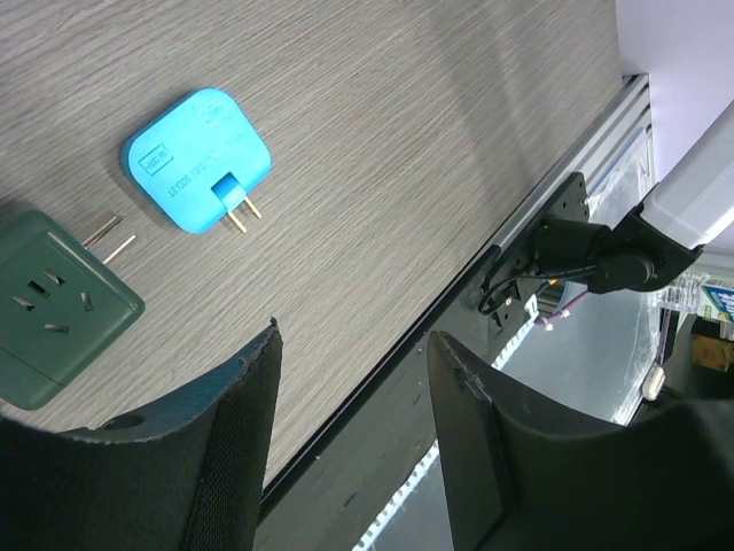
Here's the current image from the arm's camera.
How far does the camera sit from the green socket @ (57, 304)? About 6.4 inches from the camera.
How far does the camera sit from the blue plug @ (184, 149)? About 8.7 inches from the camera.
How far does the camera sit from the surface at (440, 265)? About 15.5 inches from the camera.
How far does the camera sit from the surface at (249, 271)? About 10.8 inches from the camera.
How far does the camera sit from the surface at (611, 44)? About 20.4 inches from the camera.
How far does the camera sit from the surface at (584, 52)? About 18.9 inches from the camera.
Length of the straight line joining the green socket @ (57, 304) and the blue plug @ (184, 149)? Somewhere around 3.8 inches.
